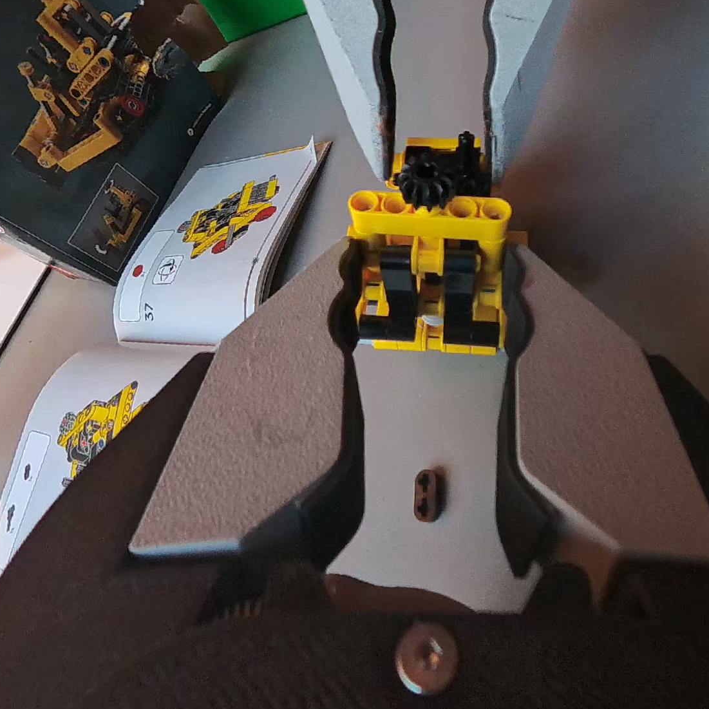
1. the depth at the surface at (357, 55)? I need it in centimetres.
I'd say 13 cm.
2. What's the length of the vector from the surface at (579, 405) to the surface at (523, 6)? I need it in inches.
Straight line: 4 in.
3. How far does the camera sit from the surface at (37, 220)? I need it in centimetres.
Somewhere near 28 cm.
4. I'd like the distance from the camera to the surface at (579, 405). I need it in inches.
About 3 in.
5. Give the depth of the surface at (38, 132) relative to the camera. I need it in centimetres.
I'd estimate 27 cm.
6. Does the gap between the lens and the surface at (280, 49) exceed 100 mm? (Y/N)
Y
